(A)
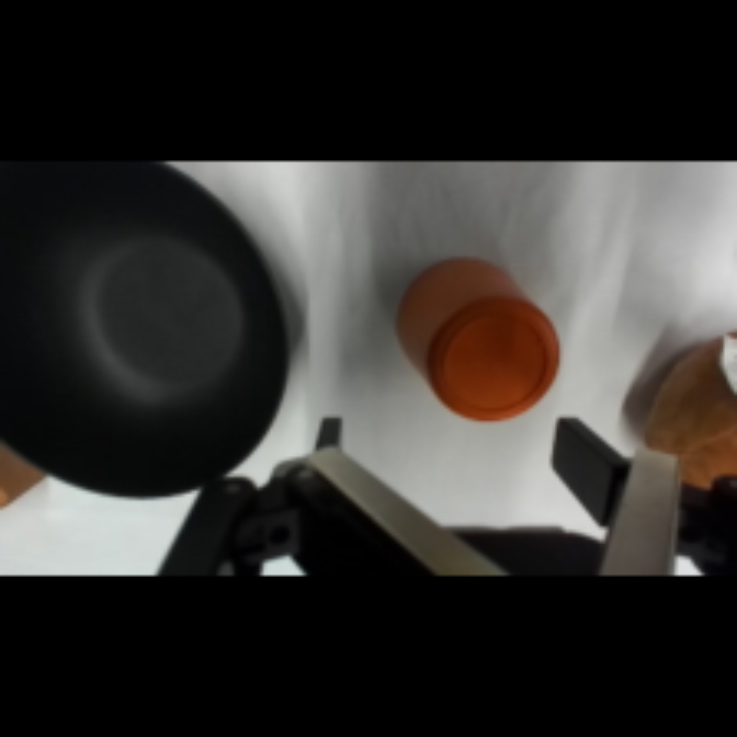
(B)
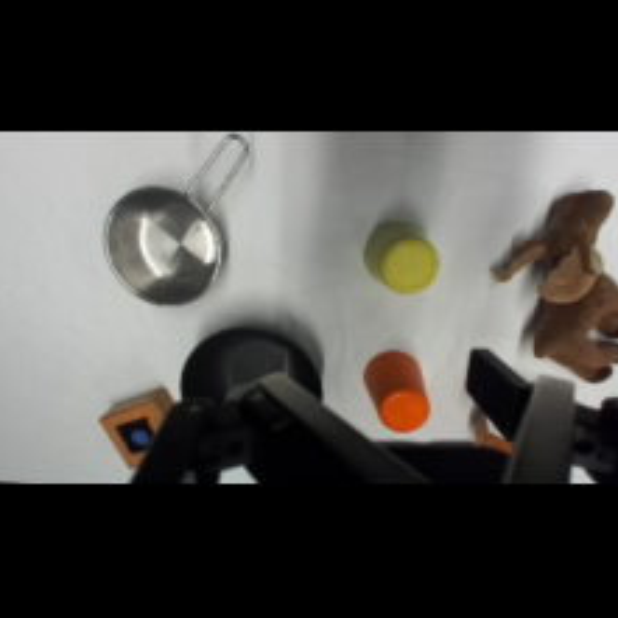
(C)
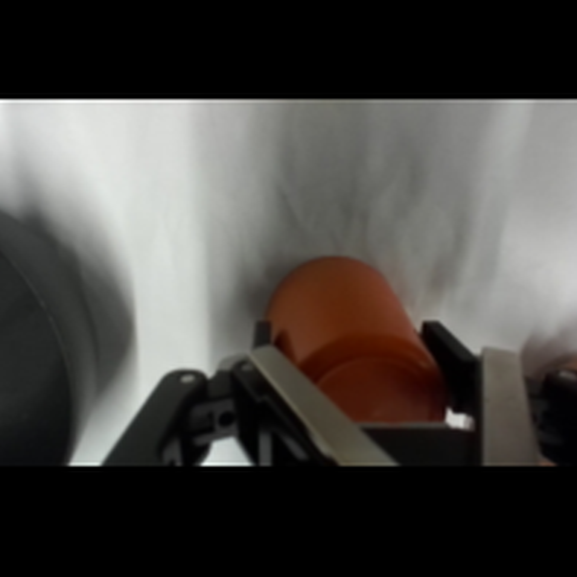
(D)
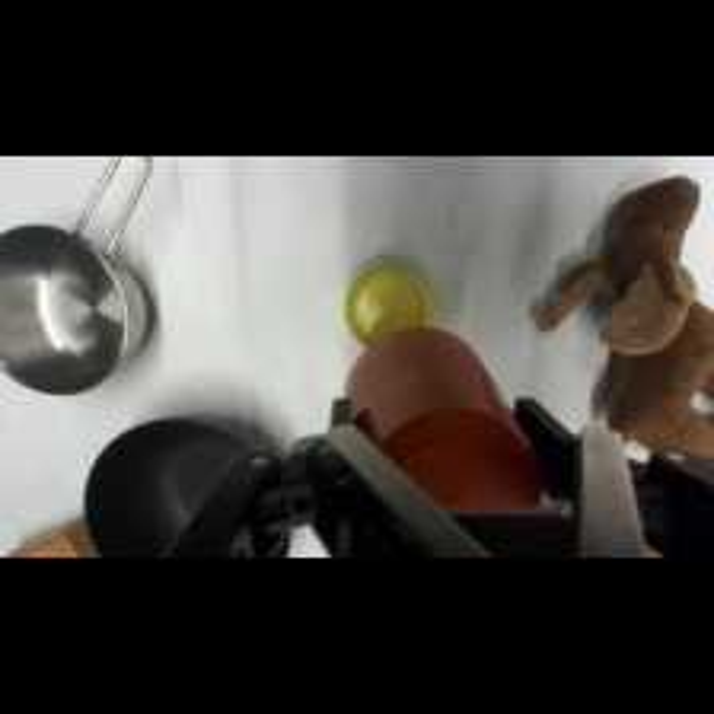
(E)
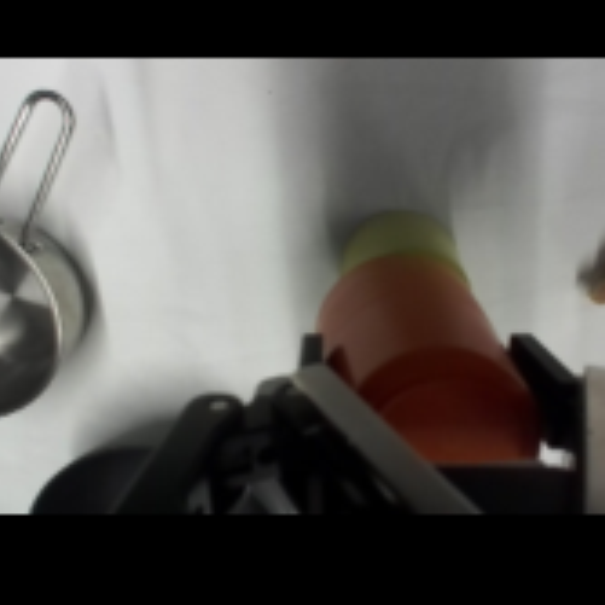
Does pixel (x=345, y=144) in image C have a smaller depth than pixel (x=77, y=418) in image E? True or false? True.
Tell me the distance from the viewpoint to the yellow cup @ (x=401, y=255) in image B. 0.334 m.
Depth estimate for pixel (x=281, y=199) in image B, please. 0.405 m.
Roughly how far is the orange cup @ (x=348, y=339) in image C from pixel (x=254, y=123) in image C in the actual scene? 0.115 m.
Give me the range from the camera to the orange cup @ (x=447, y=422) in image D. 0.116 m.
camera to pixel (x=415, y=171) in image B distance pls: 0.388 m.
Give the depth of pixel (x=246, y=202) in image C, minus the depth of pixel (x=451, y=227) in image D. -0.135 m.
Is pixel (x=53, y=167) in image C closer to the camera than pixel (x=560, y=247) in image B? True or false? True.
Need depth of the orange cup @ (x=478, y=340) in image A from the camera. 0.169 m.
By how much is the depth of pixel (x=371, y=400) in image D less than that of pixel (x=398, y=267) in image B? 0.196 m.
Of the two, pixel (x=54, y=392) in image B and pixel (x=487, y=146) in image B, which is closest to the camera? Pixel (x=487, y=146) in image B.
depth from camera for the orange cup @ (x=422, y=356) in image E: 0.115 m.
